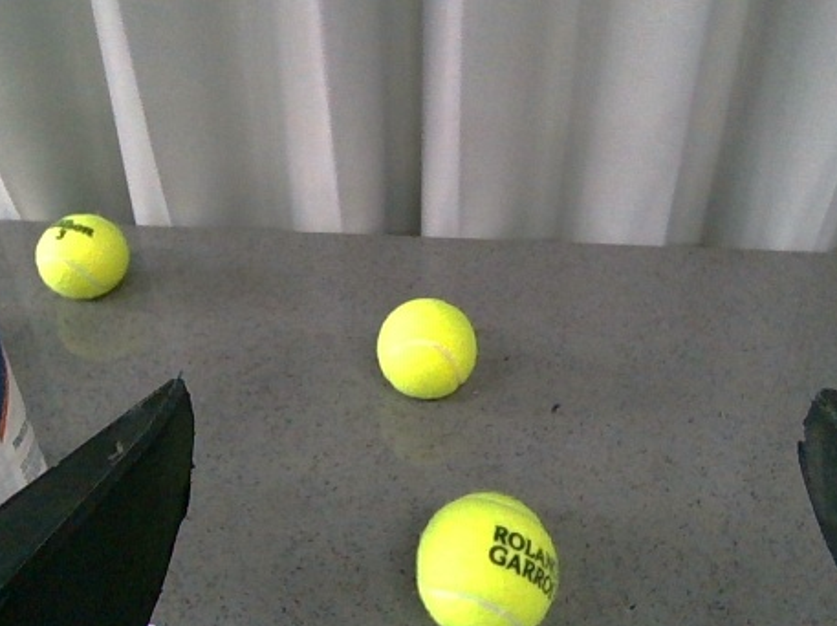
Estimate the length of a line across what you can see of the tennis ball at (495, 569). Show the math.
Actual size ~ 6.6 cm
Edge pixels: (418, 569), (557, 569)
Size in pixels = 557 - 418 = 139 px
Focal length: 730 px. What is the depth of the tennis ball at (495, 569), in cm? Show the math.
Distance from the camera = focal length * actual size / size in pixels = 730 * 6.6 / 139 = 34.7 cm
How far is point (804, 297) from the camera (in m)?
0.628
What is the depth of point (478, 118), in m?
0.642
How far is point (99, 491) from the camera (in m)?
0.076
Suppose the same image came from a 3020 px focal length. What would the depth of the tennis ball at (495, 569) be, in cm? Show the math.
Distance from the camera = focal length * actual size / size in pixels = 3020 * 6.6 / 139 = 143.4 cm
